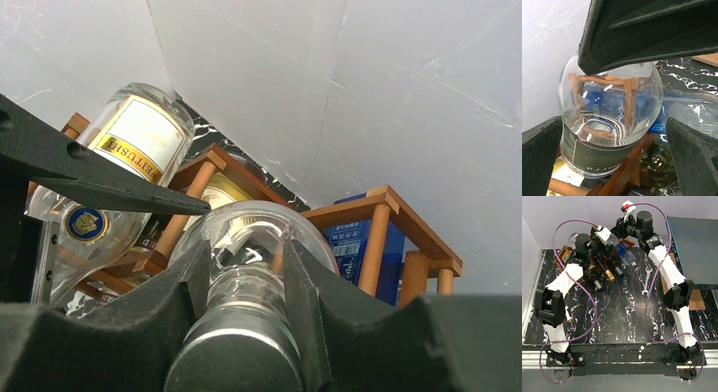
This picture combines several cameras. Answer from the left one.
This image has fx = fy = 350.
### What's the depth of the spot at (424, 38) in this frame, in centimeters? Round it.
28 centimeters

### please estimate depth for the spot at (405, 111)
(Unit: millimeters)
333 millimeters

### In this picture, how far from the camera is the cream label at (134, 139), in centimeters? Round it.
29 centimeters

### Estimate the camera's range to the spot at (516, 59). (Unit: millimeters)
245 millimeters

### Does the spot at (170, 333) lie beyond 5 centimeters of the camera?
yes

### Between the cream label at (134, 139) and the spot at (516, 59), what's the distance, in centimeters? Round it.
29 centimeters

